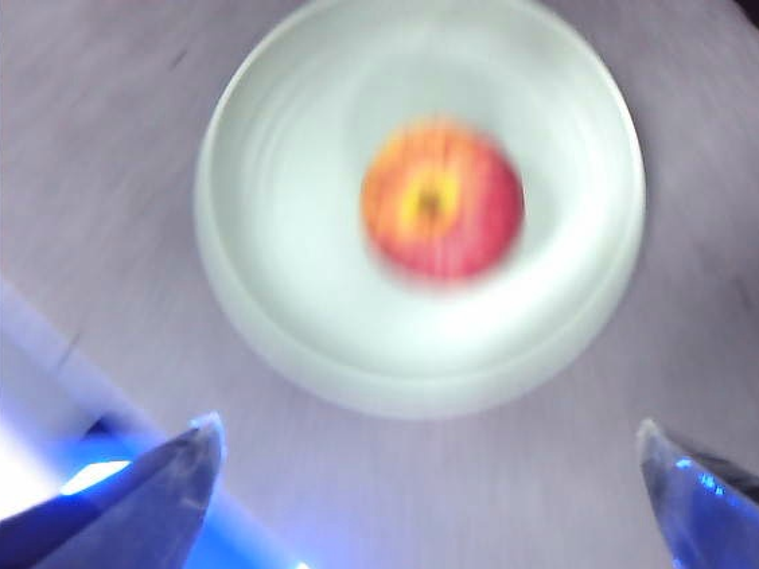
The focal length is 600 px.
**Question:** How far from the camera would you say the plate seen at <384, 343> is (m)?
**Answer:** 0.294 m

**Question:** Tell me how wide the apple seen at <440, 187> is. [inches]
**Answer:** 2.5 in

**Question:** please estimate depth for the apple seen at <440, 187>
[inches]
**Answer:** 9.1 in

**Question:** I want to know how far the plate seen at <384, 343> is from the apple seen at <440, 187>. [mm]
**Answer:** 92 mm

